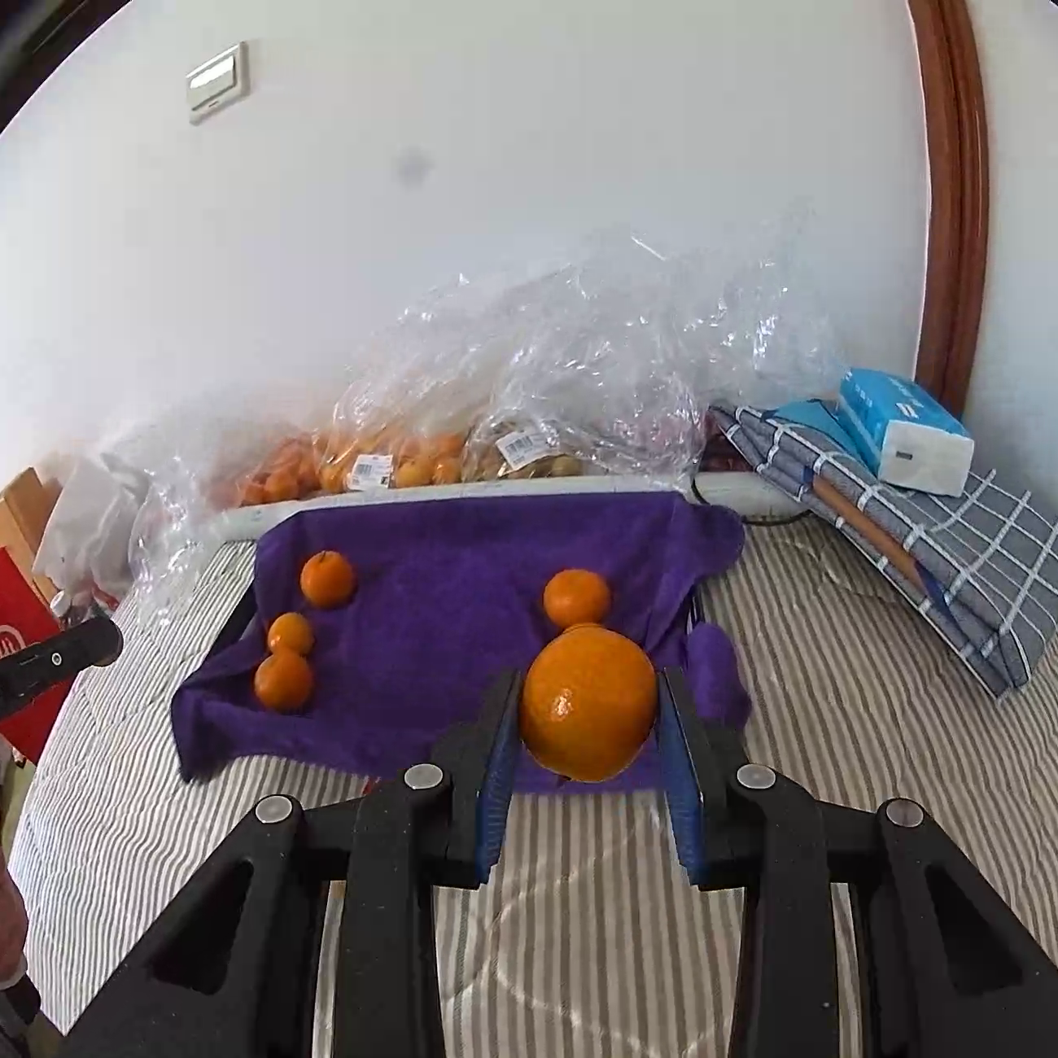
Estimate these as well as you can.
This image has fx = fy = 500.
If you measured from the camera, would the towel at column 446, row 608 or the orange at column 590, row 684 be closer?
the orange
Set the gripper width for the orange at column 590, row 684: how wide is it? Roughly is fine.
3 centimeters
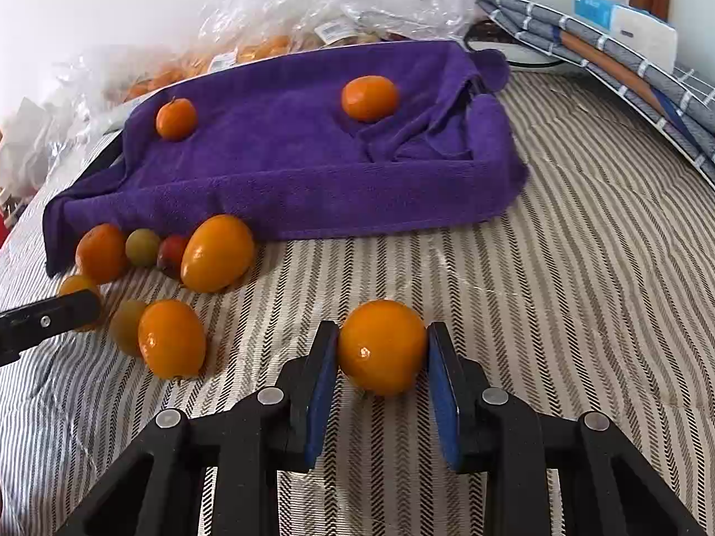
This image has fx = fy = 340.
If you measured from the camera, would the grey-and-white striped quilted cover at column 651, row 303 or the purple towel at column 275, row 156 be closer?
the grey-and-white striped quilted cover
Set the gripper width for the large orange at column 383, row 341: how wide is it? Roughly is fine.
3 centimeters
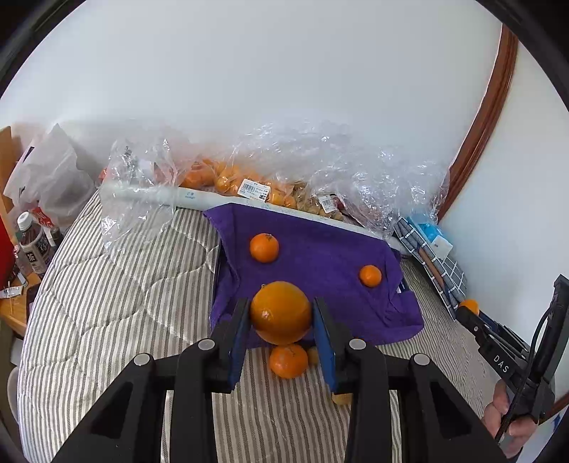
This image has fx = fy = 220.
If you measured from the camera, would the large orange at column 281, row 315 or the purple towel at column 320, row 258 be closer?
the large orange
